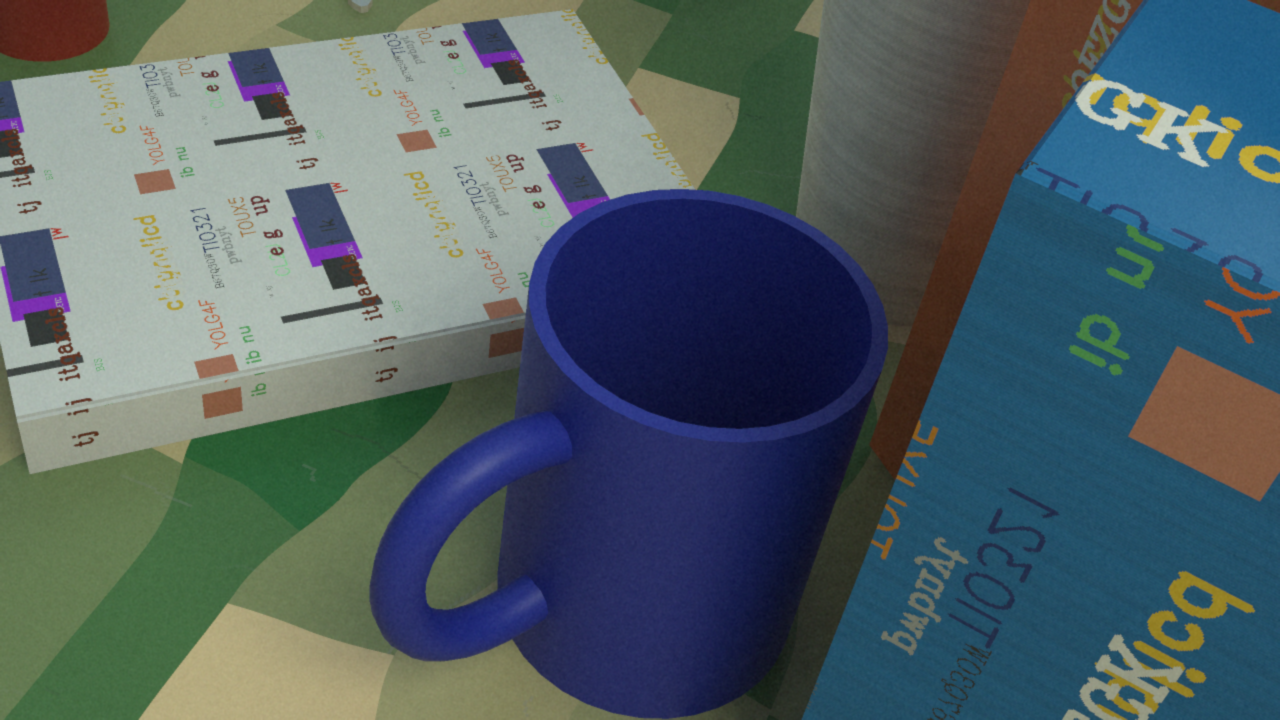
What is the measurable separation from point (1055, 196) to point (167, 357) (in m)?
0.226

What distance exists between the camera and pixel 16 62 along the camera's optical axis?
0.436m

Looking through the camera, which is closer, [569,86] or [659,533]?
[659,533]

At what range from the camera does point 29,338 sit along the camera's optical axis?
0.339 m

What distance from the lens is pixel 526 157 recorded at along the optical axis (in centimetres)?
40.7

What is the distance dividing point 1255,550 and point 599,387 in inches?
4.26

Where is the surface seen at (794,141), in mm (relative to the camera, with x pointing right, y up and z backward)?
(47, 66, -459)

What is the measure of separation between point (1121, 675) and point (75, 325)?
0.240m

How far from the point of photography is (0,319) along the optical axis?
341 mm

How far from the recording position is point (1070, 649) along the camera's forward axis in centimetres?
21.9

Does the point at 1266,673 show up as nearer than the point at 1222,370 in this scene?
No

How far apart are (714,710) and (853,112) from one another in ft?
0.479

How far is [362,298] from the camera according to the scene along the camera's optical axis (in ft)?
1.186

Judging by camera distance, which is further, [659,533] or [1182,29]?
[659,533]

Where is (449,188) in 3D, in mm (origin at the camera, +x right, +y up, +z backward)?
(-50, 45, -394)

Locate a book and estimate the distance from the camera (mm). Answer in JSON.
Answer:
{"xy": [293, 223], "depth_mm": 377}

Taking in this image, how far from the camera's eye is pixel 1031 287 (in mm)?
186

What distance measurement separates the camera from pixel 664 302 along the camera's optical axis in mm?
314
